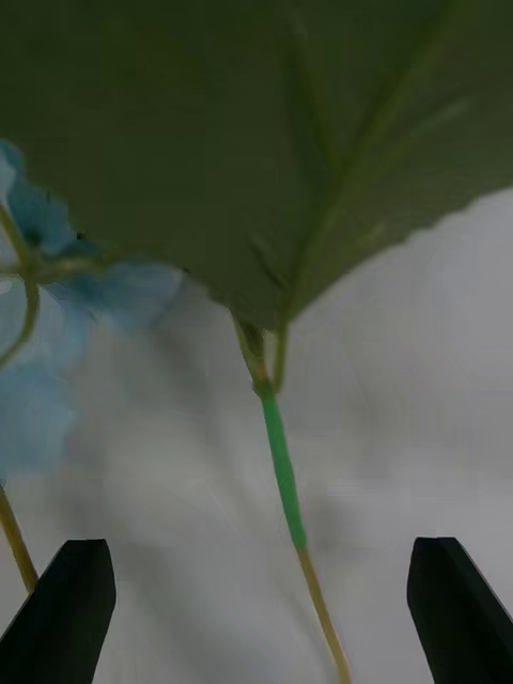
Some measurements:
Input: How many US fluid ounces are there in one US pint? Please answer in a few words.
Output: Sixteen US fluid ounces
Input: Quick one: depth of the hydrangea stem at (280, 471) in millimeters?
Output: 126 millimetres
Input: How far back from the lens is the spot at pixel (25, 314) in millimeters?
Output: 131 millimetres
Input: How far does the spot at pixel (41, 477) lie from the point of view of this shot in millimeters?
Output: 131 millimetres
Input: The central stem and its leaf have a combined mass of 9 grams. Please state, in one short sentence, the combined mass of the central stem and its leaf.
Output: Their combined mass is 9 grams.
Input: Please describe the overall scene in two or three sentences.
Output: A large, dark leaf fills the upper part of the view, with a slender stem extending below it over a pale surface. Light blue petals and part of another stem appear on the left. Two black jaws are visible at the lower corners.
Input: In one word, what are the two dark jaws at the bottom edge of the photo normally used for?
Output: Gripping
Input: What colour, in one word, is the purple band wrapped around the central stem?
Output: Green
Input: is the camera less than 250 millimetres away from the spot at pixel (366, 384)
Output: Yes
